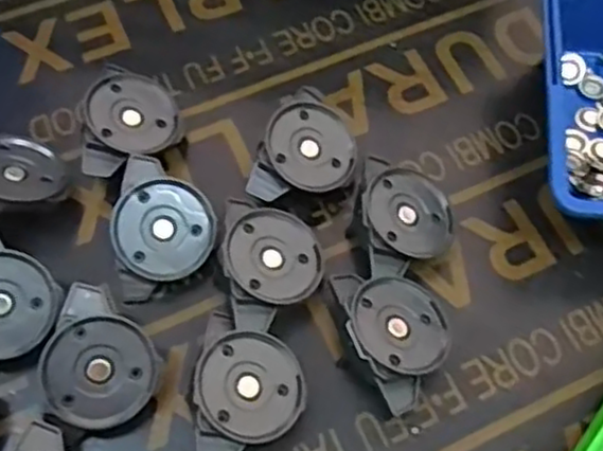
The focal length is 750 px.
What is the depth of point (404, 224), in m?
0.317
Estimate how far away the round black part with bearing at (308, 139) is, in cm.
34.3
